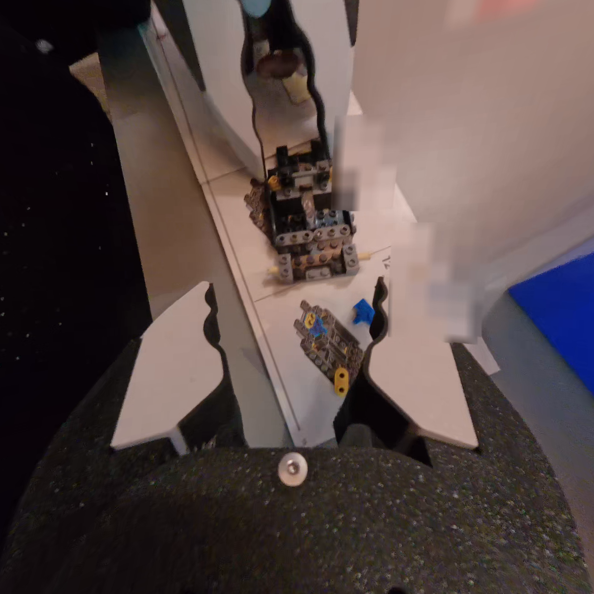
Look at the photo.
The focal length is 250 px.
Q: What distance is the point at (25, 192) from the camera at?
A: about 6.1 in
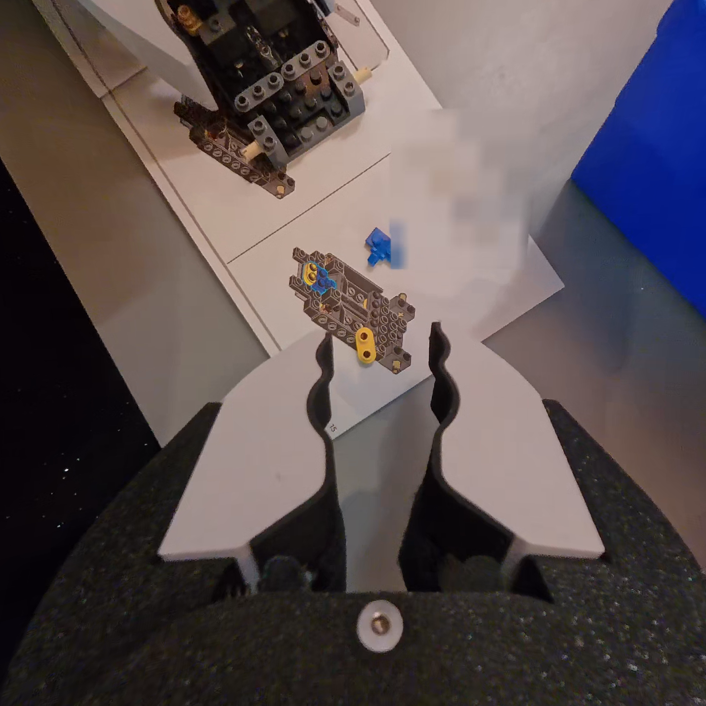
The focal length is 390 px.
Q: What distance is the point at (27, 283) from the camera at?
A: about 7.8 in
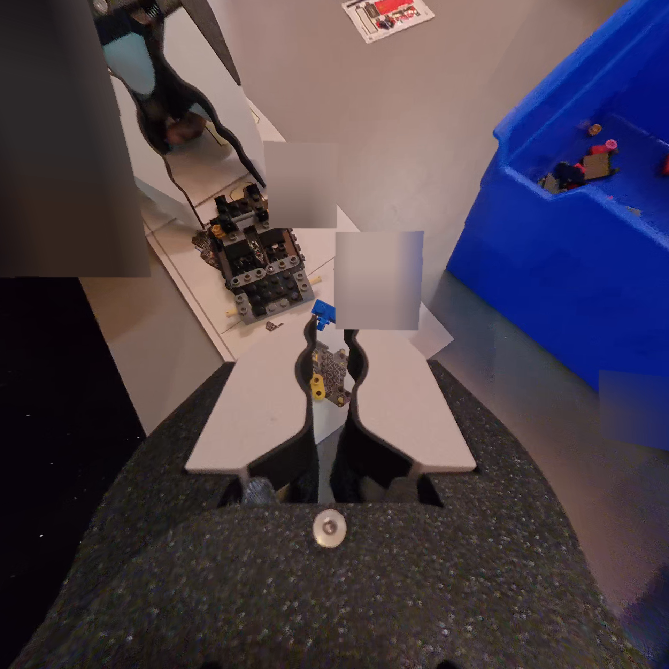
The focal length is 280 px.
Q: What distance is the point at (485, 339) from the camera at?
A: about 7.1 in
